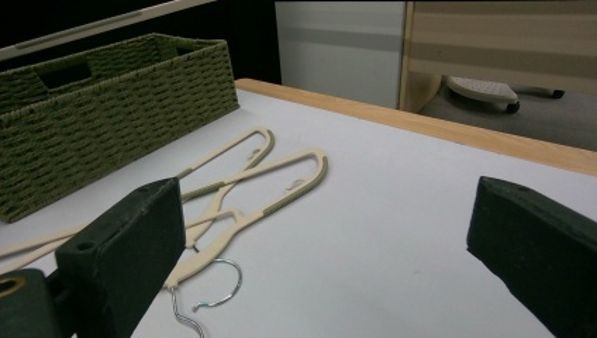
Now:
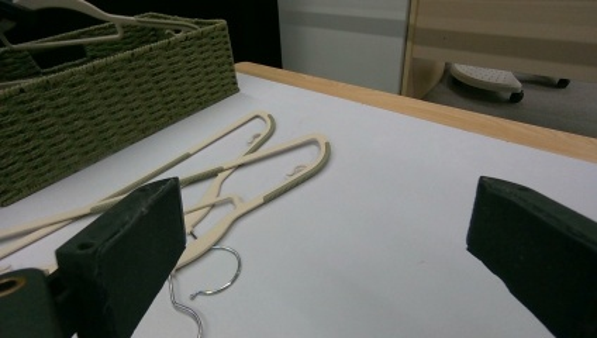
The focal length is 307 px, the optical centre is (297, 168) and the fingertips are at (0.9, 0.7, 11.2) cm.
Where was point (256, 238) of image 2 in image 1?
[257, 251]
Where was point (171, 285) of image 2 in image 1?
[174, 297]
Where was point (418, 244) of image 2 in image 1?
[416, 253]
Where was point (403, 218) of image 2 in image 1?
[400, 229]
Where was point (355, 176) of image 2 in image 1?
[352, 189]
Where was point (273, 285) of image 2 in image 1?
[273, 296]
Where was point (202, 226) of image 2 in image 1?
[203, 239]
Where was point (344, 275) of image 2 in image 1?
[342, 285]
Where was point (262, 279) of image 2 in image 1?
[262, 291]
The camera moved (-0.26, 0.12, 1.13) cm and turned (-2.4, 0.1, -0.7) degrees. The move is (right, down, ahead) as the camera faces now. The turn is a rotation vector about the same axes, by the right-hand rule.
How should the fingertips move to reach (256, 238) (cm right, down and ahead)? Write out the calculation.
Match in image 1: (257, 251)
Lens distortion: small
Without the rotation = (257, 251) rotated by (2.4, -0.1, 0.7) degrees = (256, 237)
Parallax in y = 237 − 238 = -1 px, too small to triangulate
Estimated depth ≈ 28.7 cm
Right of the camera = (x − centre x) × depth ÷ focal length = (256 − 297) × 28.7 ÷ 307 = -3.8 cm
Down from the camera = (y − centre y) × depth ÷ focal length = (238 − 168) × 28.7 ÷ 307 = 6.5 cm
Offset = (right, down, depth) − fingertips = (-3.8, 6.5, 28.7) − (0.9, 0.7, 11.2) = (-4.7, 5.8, 17.5) cm
If I closed now, would that point be between the fingertips? no
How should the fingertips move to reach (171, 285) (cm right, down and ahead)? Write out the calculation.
Match in image 1: (174, 297)
Lens distortion: small
Without the rotation = (174, 297) rotated by (2.4, -0.1, 0.7) degrees = (174, 281)
Parallax in y = 281 − 285 = -4 px, too small to triangulate
Estimated depth ≈ 25.3 cm
Right of the camera = (x − centre x) × depth ÷ focal length = (171 − 297) × 25.3 ÷ 307 = -10.4 cm
Down from the camera = (y − centre y) × depth ÷ focal length = (285 − 168) × 25.3 ÷ 307 = 9.6 cm
Offset = (right, down, depth) − fingertips = (-10.4, 9.6, 25.3) − (0.9, 0.7, 11.2) = (-11.3, 8.9, 14.1) cm
If I closed now, would that point be between the fingertips? no
